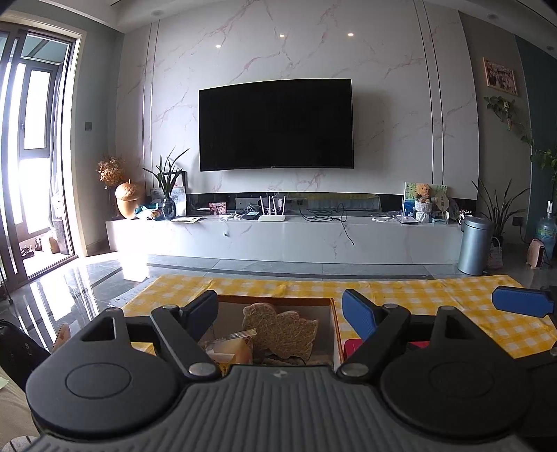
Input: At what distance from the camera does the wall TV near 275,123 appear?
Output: 1.77 m, roughly.
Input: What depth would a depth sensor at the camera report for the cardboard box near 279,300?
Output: The cardboard box near 279,300 sits about 0.40 m away.
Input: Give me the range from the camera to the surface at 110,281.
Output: Roughly 1.55 m.
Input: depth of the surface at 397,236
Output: About 1.70 m from the camera.
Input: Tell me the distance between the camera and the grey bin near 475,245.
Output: Roughly 1.41 m from the viewpoint.
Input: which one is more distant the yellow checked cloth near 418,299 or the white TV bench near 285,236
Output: That would be the white TV bench.
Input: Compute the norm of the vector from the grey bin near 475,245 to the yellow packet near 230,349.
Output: Around 1.79 m, point to point.
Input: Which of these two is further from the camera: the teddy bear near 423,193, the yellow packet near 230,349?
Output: Looks like the teddy bear.
